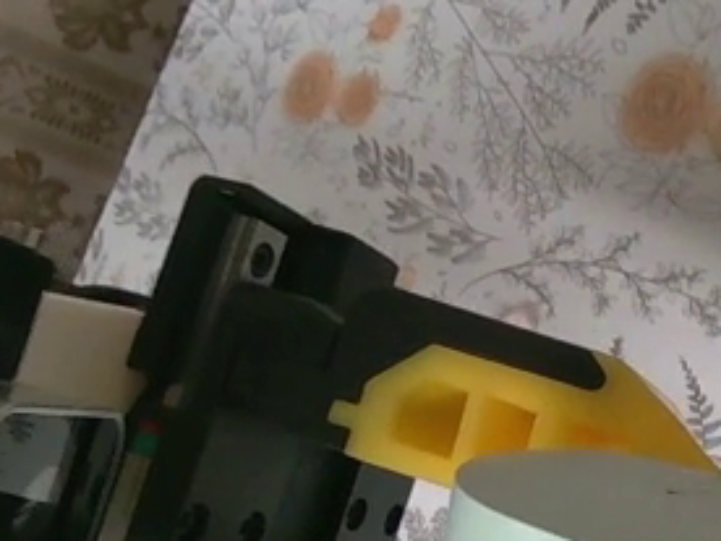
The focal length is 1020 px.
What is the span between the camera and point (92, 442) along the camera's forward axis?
6.75 inches

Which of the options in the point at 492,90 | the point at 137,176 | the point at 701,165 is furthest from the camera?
the point at 137,176

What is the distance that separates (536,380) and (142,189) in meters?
0.53

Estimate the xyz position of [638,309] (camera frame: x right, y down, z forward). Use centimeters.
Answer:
(10.4, 1.4, 37.3)

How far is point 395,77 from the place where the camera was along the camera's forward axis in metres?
0.50

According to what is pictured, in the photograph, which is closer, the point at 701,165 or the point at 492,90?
the point at 701,165

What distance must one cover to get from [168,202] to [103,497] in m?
0.46

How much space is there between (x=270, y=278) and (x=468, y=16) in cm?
32.9

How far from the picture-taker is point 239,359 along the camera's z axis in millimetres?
158

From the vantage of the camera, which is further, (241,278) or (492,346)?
(241,278)

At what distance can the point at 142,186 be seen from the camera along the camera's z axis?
64.4 cm

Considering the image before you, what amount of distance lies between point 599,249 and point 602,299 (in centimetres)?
2.0

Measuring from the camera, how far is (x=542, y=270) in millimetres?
410

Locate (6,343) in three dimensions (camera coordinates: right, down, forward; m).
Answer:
(-0.040, 0.009, 0.123)

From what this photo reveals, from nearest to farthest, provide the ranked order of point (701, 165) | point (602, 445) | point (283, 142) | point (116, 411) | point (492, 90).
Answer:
point (602, 445), point (116, 411), point (701, 165), point (492, 90), point (283, 142)

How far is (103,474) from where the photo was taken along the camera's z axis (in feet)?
0.56

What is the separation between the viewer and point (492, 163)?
1.459 ft

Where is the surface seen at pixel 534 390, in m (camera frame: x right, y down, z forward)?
(0.025, 0.017, 0.145)

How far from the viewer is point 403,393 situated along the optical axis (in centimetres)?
14.7

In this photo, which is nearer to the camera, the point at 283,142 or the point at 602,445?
the point at 602,445

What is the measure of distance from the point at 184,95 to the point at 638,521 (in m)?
0.56

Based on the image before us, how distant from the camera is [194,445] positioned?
0.16m

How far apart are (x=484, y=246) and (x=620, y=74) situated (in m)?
0.09
